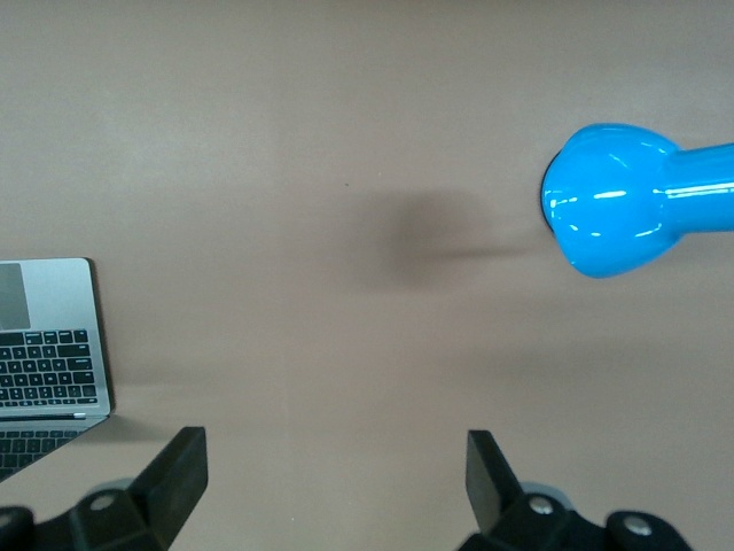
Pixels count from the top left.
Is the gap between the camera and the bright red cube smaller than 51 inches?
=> not in view
please estimate depth for the spot at pixel column 8, row 397
=> roughly 22.8 inches
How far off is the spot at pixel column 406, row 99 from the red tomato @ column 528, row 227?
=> not in frame
Find the laptop. Give the pixel, then the depth in inches.
=> column 46, row 343, 22.3 inches
